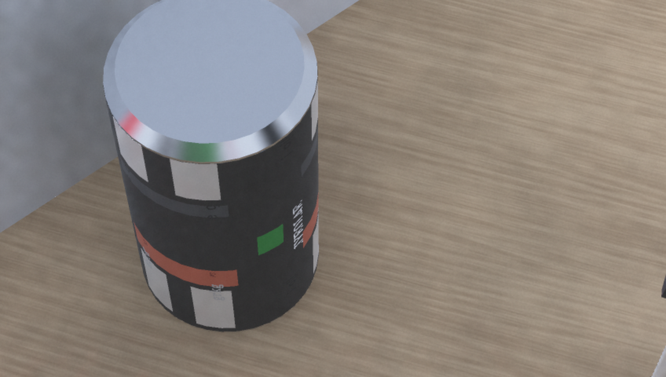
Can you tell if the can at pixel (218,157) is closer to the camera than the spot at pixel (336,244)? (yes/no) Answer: Yes.
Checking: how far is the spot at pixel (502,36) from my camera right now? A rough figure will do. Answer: 609 mm.
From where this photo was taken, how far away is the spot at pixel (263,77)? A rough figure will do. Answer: 447 mm.
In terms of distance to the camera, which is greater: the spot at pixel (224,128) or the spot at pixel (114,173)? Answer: The spot at pixel (114,173).
